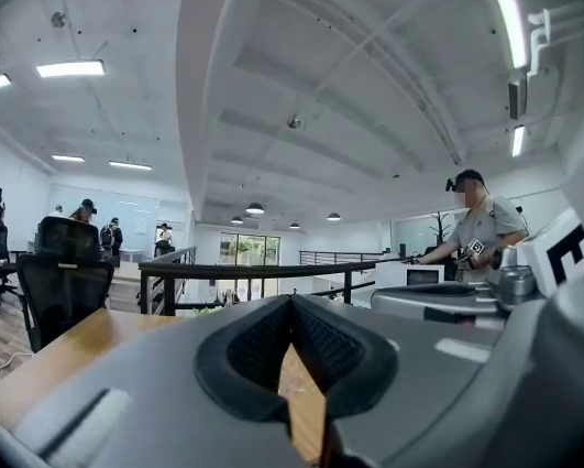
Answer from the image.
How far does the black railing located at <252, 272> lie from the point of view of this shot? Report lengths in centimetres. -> 106.6 cm.
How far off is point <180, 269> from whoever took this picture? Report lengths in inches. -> 33.7 in.
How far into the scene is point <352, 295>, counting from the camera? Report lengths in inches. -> 61.9 in.
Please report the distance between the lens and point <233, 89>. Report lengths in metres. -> 2.201 m.
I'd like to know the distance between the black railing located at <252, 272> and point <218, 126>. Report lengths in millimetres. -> 3622 mm.
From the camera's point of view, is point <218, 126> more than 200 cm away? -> Yes.
